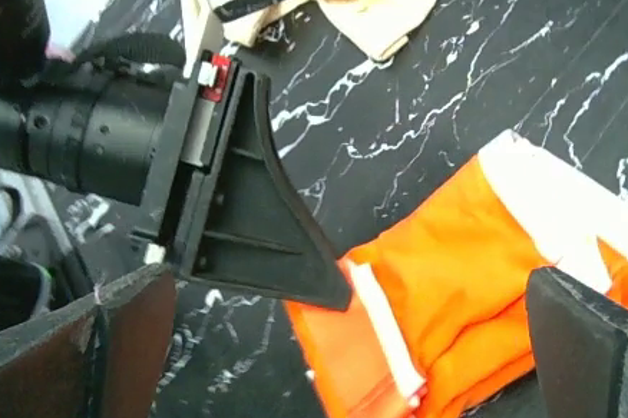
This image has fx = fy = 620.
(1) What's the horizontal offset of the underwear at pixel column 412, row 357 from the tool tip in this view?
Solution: 2.2 cm right
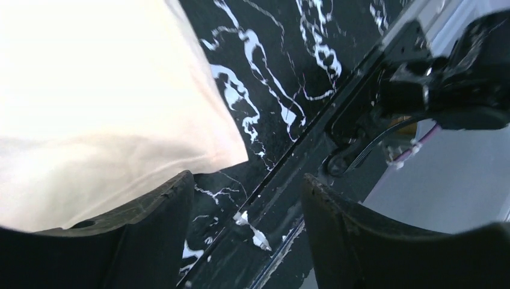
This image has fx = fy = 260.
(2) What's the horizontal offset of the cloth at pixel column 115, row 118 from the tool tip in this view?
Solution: 9.1 cm left
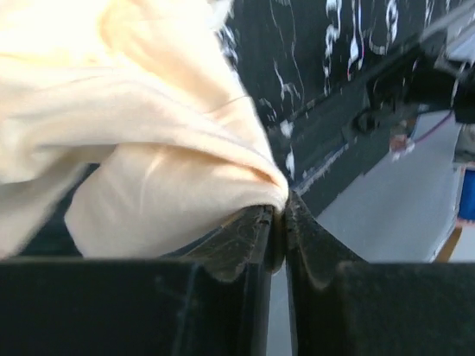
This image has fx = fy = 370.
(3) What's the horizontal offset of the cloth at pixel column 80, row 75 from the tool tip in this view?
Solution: 7.8 cm left
